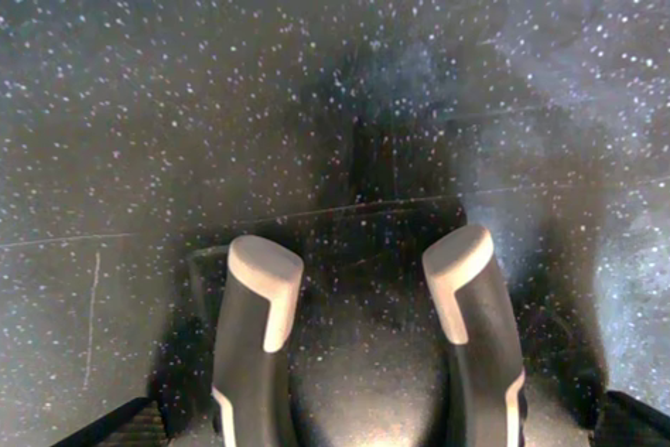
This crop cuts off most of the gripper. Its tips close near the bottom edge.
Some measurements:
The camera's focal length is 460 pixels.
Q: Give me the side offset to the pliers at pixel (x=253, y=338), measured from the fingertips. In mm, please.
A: 18 left
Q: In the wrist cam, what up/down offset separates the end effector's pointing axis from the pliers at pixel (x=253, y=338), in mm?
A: 29 up
